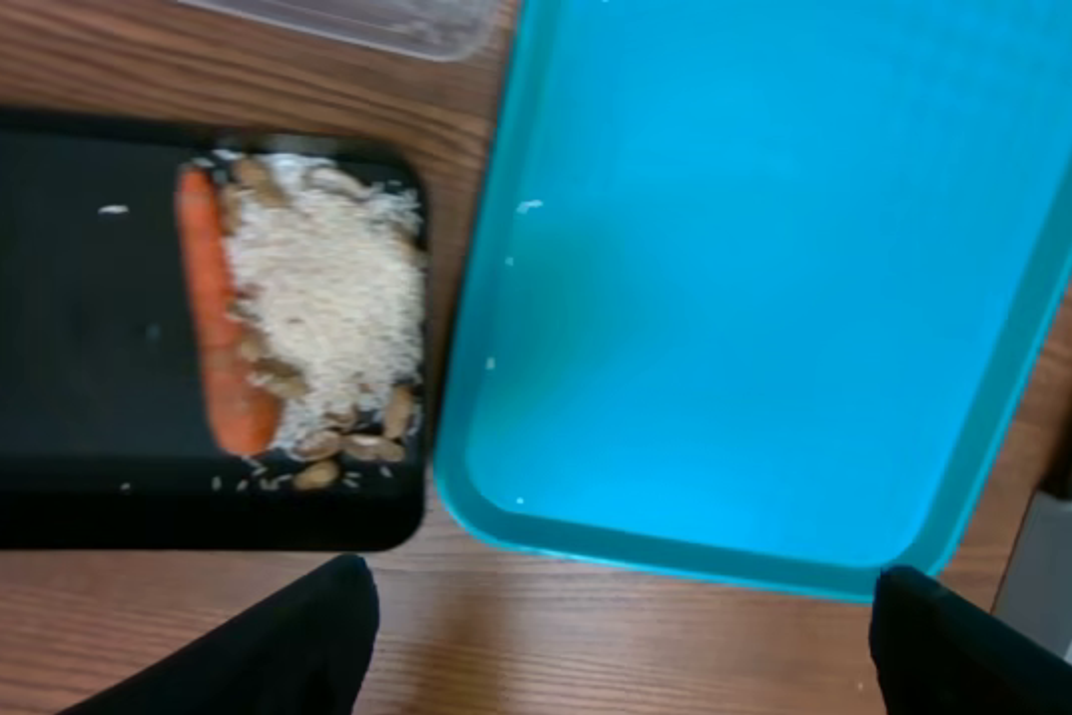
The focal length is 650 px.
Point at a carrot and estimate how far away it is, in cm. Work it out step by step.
Location: (246, 410)
Edge pixels: (208, 177), (250, 454)
Size in the image = sqrt((250 - 208)^2 + (454 - 177)^2) = 280 px
Real size: about 12.3 cm
Distance from the camera = focal length * real size / size in the image = 650 * 12.3 / 280 = 28.6 cm
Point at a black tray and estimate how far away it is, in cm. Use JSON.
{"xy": [108, 460], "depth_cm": 31.3}
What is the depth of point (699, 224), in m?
0.32
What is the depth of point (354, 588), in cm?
8.8
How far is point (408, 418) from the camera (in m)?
0.32
